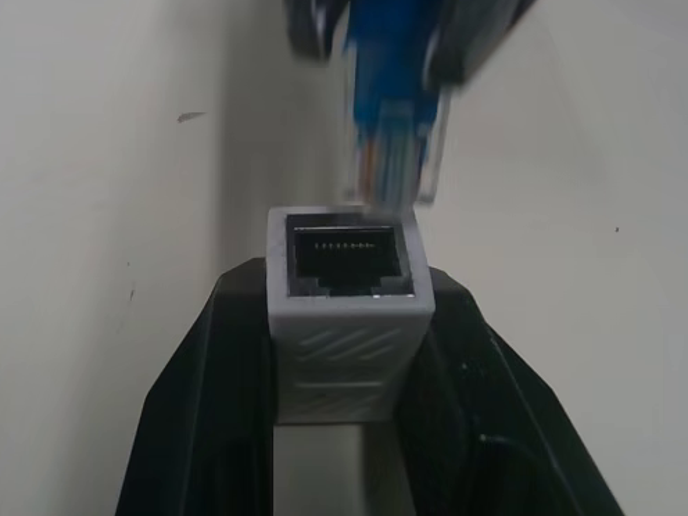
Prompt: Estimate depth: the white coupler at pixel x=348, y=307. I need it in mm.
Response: About 67 millimeters

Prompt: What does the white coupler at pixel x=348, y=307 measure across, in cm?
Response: About 2.0 centimeters

